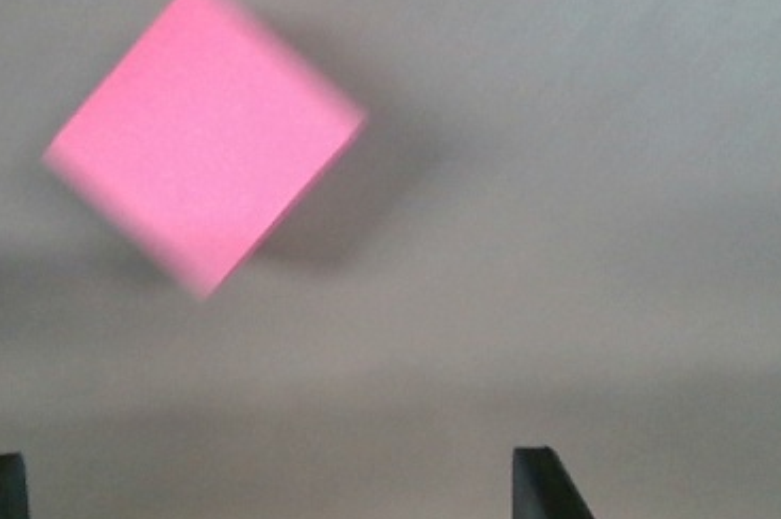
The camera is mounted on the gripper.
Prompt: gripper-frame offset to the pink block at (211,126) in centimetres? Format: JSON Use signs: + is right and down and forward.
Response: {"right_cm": -1.9, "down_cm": -6.2, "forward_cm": 6.0}

